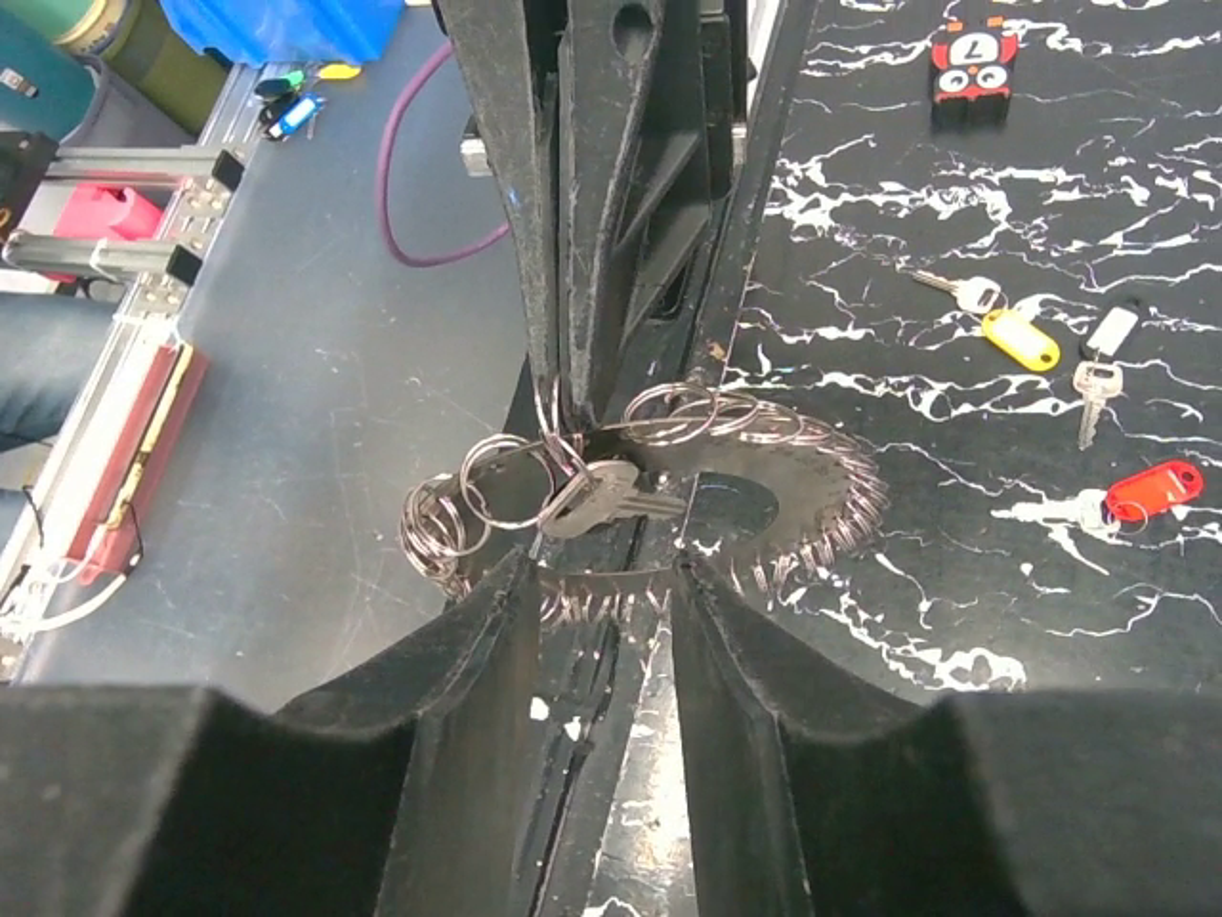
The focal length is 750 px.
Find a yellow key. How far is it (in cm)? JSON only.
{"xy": [1007, 329], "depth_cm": 45.2}
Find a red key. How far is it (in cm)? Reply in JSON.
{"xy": [1165, 486], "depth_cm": 39.9}
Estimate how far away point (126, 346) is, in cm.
71.8
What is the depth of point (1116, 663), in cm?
38.5
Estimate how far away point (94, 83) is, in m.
1.821
